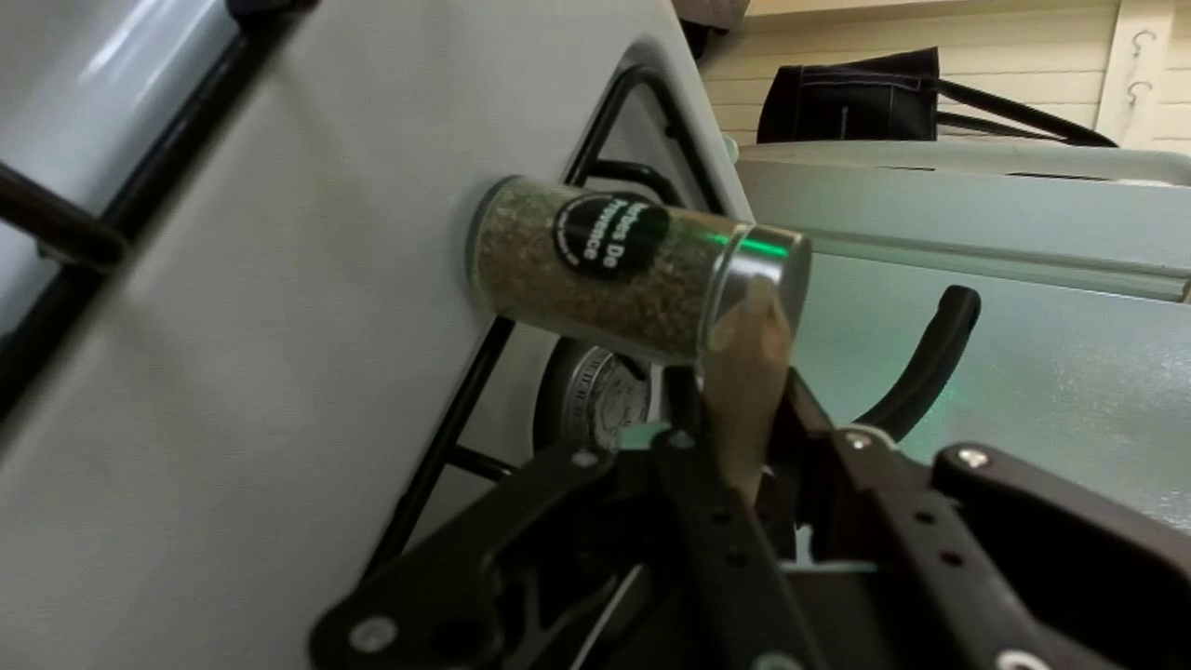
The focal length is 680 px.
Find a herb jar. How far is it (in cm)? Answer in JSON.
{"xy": [622, 271], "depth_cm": 16.5}
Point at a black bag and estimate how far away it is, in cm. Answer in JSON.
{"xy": [866, 99], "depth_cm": 135.4}
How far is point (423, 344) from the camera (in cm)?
19.4
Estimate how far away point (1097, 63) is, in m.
1.30
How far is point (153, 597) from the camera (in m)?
0.14
